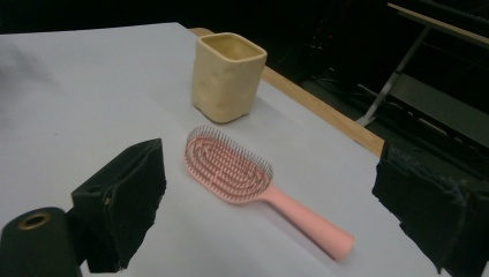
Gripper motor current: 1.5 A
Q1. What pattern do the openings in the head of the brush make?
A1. They form curved, nested oval rings.

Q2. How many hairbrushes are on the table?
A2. Just one.

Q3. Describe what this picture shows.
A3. A pink hairbrush and a pale yellow squarish cup sit on a white tabletop, with dark gripper fingers reaching in from both sides.

Q4. Estimate the pale yellow square cup near [227, 75]'s real width, not how big it looks in the image.
A4. 9.8 cm.

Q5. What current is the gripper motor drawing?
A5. The gripper motor is drawing 1.5 A.

